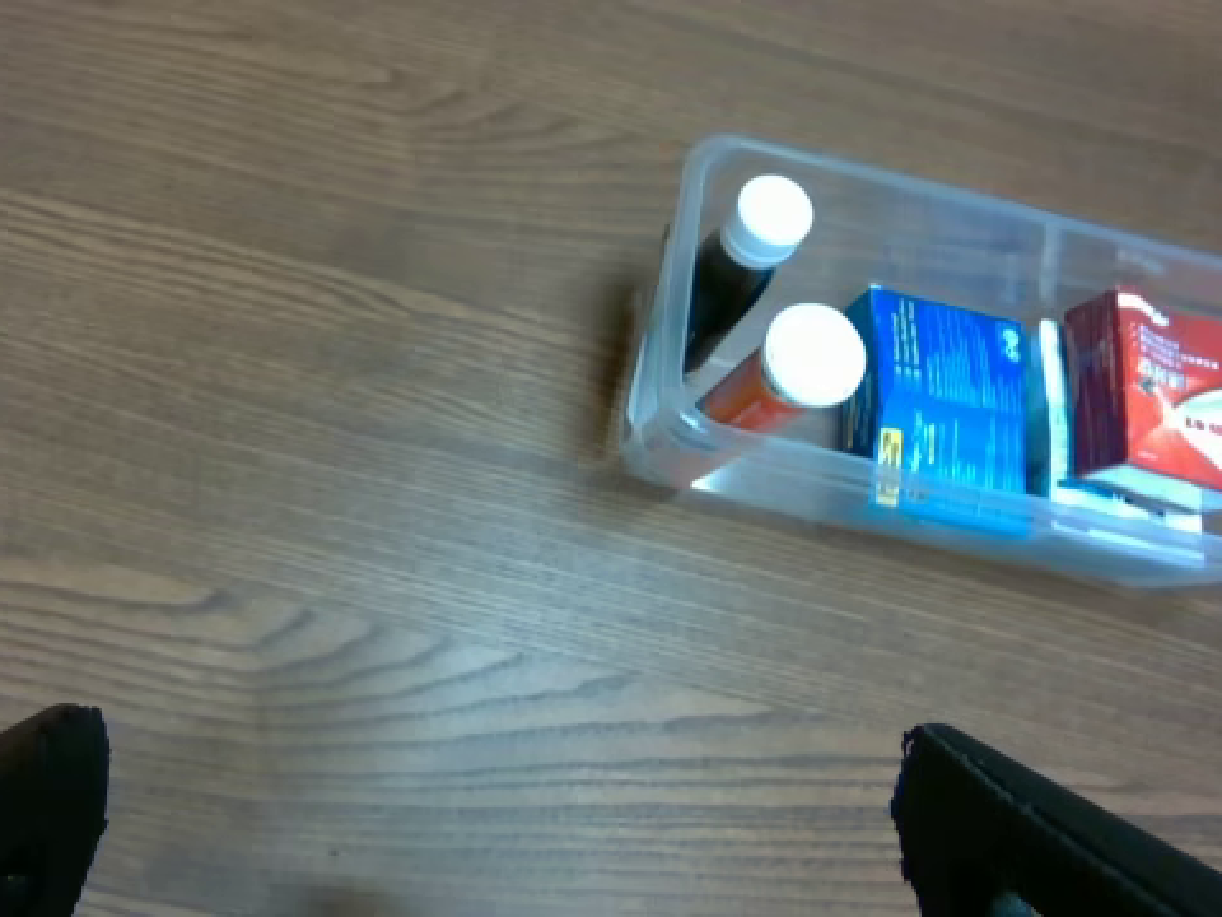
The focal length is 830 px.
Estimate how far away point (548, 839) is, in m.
0.344
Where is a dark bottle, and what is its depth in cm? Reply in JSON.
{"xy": [759, 238], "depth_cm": 30.4}
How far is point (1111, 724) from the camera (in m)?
0.396
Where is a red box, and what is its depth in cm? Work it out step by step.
Position in the image: (1154, 360)
Edges: (1154, 306), (1169, 506)
Size in pixels = sqrt((1169 - 1154)**2 + (506 - 306)**2) = 201 px
Physical size ~ 9.2 cm
Depth = focal length * physical size / size in pixels = 830 * 9.2 / 201 = 38.0 cm
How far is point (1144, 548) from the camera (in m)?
0.339
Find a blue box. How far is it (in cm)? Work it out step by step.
Position in the image: (935, 416)
Edges: (844, 408), (1024, 411)
Size in pixels = sqrt((1024 - 844)**2 + (411 - 408)**2) = 180 px
Physical size ~ 8.2 cm
Depth = focal length * physical size / size in pixels = 830 * 8.2 / 180 = 37.8 cm
